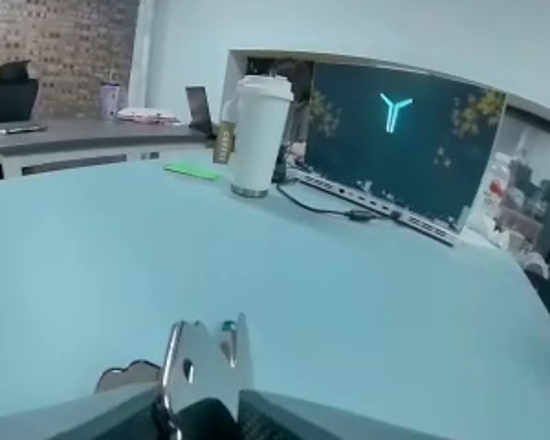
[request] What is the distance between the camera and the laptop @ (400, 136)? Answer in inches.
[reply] 19 inches.
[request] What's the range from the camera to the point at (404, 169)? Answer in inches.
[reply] 20 inches.
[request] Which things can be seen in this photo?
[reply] A white lidded tumbler, a flat green item, a black cable, a large dark screen with a glowing logo, a clear bottle, a dark laptop on a desk behind, and metal gripper jaws.
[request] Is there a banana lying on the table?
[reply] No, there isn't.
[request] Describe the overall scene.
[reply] A gripper with metal jaws reaches over a mostly empty pale blue tabletop in what looks like an office. Toward the far side stand a white tumbler and a dark screen with a glowing Y-shaped logo, with a black cable in front of the screen. Behind them are another desk with a dark laptop and a brick-patterned wall.
